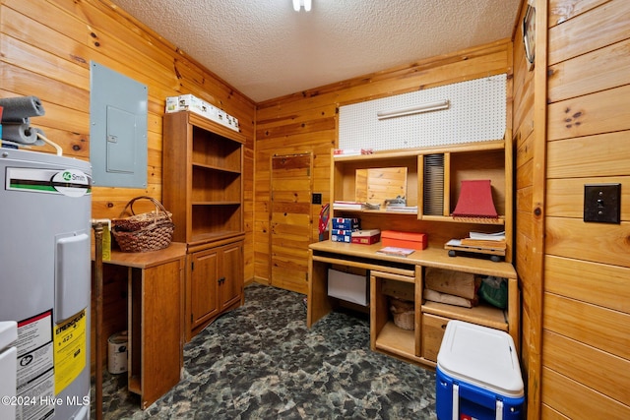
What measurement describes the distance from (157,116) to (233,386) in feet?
7.12

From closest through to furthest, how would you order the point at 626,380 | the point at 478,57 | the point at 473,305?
1. the point at 626,380
2. the point at 473,305
3. the point at 478,57

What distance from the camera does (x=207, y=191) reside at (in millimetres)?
2656

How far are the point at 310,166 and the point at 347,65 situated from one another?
1138mm

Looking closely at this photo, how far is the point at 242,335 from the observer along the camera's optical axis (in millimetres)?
2107

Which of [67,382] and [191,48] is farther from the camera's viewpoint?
[191,48]

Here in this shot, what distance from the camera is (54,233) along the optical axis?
779mm

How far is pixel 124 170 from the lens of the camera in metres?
1.86

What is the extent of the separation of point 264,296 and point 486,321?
2.23 m

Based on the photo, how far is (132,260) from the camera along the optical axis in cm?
139

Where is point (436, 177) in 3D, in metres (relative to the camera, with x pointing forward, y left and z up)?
(2.04, -1.02, 0.27)

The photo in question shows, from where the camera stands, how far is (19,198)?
2.25ft

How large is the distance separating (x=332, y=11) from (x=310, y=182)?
65.4 inches

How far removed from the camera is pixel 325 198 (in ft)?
9.61

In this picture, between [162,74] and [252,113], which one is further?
[252,113]

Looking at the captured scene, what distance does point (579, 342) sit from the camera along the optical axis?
0.90 m

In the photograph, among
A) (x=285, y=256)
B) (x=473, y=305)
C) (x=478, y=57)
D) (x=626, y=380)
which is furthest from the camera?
(x=285, y=256)

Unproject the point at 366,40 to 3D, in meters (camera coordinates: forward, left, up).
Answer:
(2.09, -0.44, 1.45)

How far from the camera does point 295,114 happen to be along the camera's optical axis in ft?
10.2

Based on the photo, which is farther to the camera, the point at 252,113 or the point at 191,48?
the point at 252,113

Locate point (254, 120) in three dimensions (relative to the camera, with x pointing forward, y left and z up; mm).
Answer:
(3408, 846, 1252)

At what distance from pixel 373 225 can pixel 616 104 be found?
1.89 m

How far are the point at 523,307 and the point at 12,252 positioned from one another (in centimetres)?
224
